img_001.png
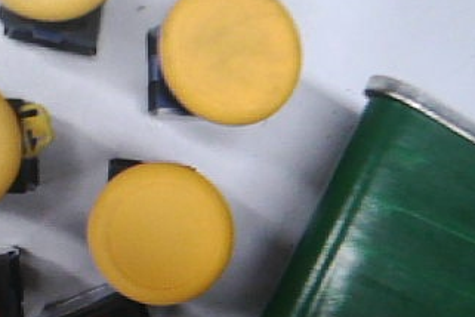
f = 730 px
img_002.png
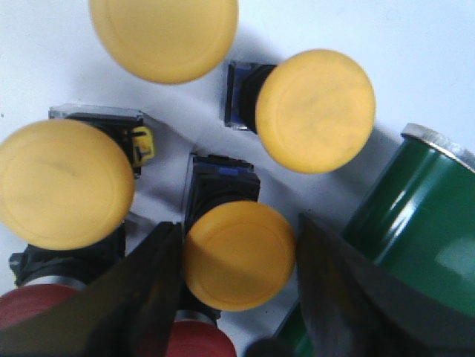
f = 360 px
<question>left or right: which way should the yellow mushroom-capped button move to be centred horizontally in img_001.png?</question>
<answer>right</answer>
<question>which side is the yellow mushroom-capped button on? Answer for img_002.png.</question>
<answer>right</answer>
